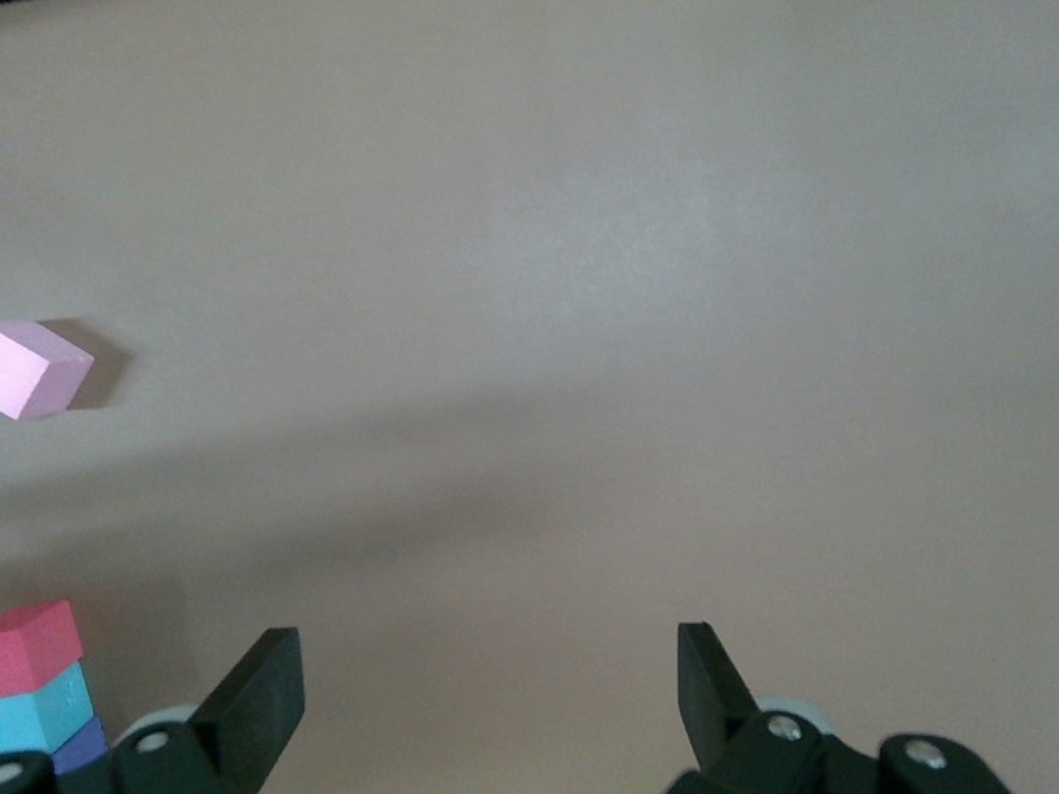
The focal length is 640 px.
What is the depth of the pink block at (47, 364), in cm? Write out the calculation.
True size ≈ 7.6 cm
Opposite edges: (47, 330), (47, 414)
Apparent size = 414 − 330 = 84 px
Depth = focal length × true size ÷ apparent size = 640 × 7.6 ÷ 84 = 57.9 cm
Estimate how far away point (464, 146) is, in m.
0.566
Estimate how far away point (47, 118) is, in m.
0.561
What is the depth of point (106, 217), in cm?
57.1
